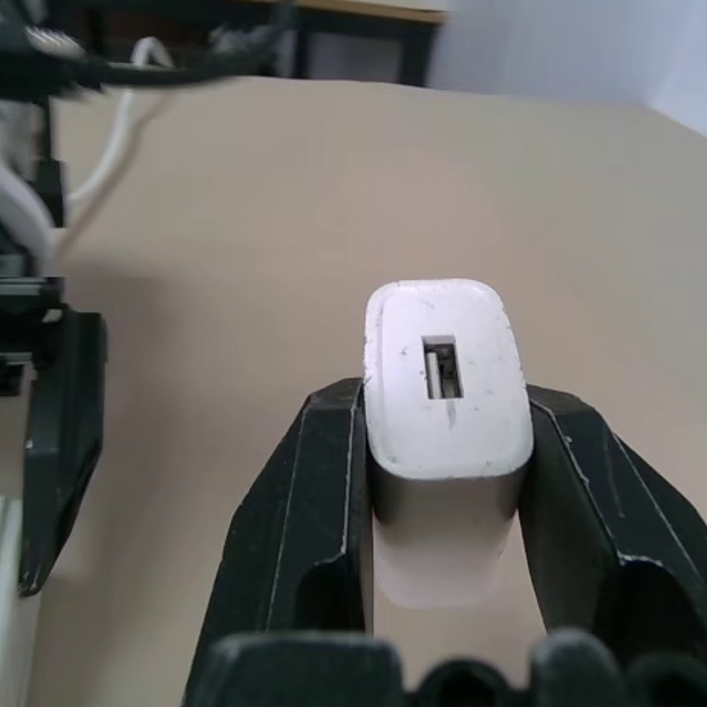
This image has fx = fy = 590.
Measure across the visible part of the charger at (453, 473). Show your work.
Real size: about 5.5 cm
Opposite edges: (438, 280), (463, 602)
Size in the image = sqrt((463 - 438)^2 + (602 - 280)^2) = 323 px
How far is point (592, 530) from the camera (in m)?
0.062
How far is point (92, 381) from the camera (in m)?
0.152
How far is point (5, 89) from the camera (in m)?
0.131
